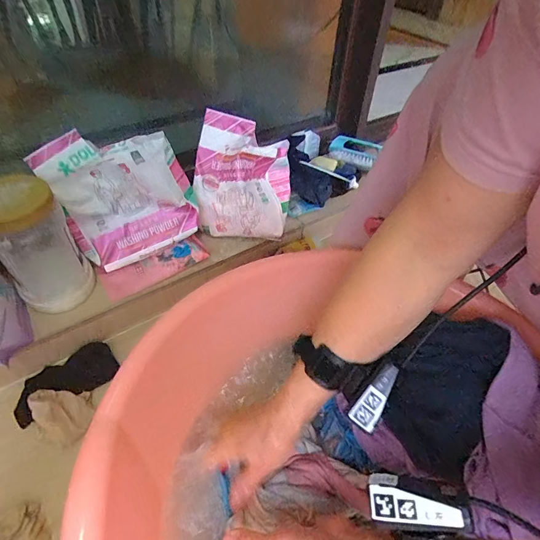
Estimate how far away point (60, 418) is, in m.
0.45
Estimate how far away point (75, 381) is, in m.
0.49
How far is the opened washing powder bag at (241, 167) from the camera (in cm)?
62.6
